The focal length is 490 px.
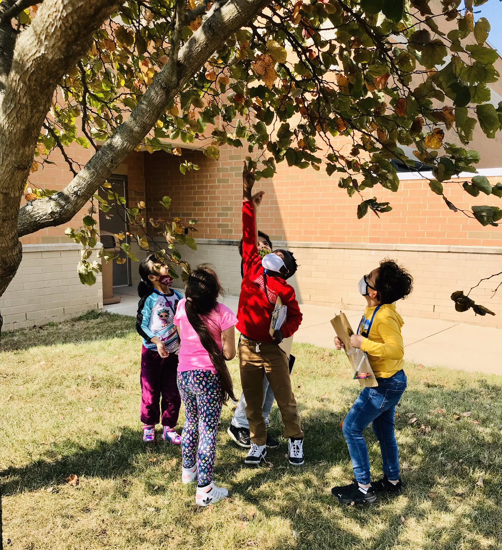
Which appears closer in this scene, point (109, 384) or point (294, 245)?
point (109, 384)

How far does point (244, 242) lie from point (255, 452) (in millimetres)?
1688

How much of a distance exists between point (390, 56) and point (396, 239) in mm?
6870

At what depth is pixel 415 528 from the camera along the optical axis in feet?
10.3

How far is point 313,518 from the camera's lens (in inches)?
127

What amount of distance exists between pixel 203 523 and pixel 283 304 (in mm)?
1607

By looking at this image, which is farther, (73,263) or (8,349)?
(73,263)

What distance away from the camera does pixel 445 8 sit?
2729mm

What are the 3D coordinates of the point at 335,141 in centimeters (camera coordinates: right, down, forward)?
(173, -274, 999)

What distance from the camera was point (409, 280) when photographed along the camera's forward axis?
10.6 feet

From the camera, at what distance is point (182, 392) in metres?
3.49

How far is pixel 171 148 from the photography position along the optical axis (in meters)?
3.91

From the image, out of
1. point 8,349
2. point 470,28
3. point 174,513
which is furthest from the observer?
point 8,349

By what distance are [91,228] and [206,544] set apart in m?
2.12

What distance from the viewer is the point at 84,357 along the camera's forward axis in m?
6.80

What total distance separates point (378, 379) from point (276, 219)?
26.4ft

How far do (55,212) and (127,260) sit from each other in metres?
11.4

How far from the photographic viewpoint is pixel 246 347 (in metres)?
3.79

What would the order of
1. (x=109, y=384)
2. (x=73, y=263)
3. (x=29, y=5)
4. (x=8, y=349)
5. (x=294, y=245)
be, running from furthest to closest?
1. (x=294, y=245)
2. (x=73, y=263)
3. (x=8, y=349)
4. (x=109, y=384)
5. (x=29, y=5)

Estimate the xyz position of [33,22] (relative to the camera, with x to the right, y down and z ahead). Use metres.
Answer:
(-0.65, -0.75, 1.44)

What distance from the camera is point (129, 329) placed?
27.6 ft

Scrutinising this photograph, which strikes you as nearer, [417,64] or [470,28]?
[470,28]

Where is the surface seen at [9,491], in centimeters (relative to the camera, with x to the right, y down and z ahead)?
(-176, 157, 353)
